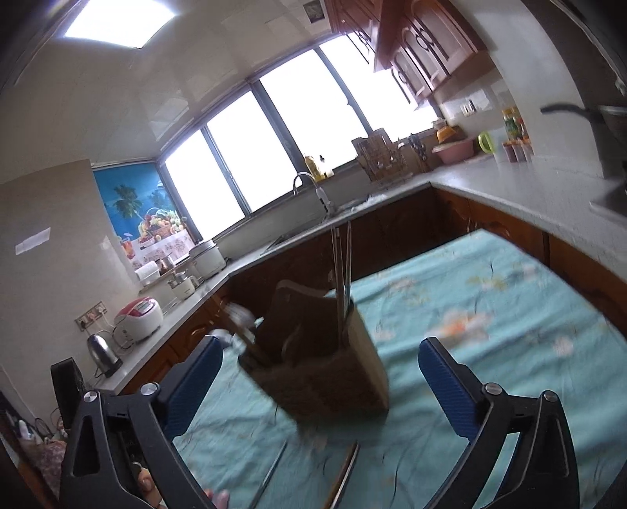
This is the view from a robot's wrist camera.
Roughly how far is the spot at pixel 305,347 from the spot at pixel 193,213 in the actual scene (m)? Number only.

2.52

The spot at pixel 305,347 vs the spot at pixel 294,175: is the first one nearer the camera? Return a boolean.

True

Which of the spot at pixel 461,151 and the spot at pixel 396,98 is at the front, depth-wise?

spot at pixel 461,151

